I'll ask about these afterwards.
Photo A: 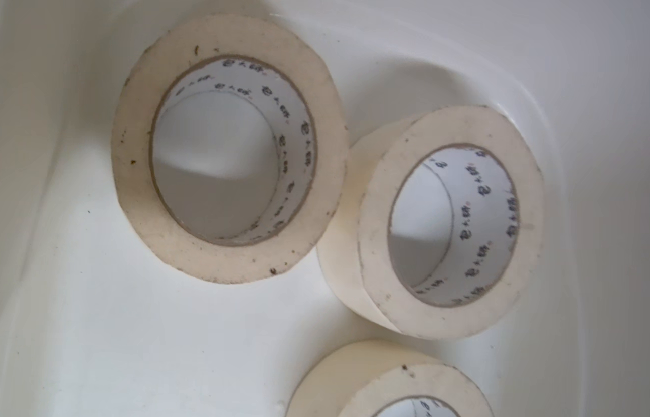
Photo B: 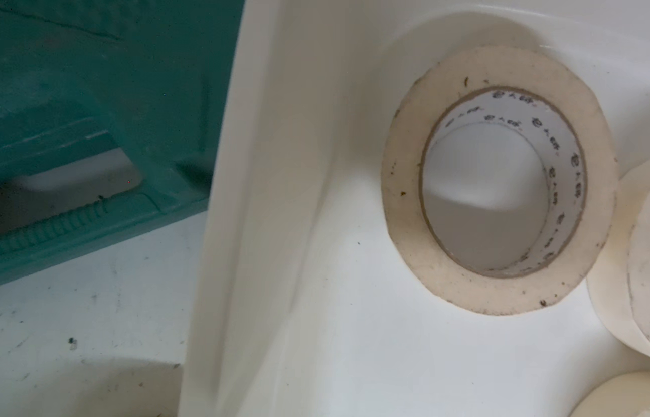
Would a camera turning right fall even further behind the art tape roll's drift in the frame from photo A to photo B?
no
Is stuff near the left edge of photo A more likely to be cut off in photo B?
no
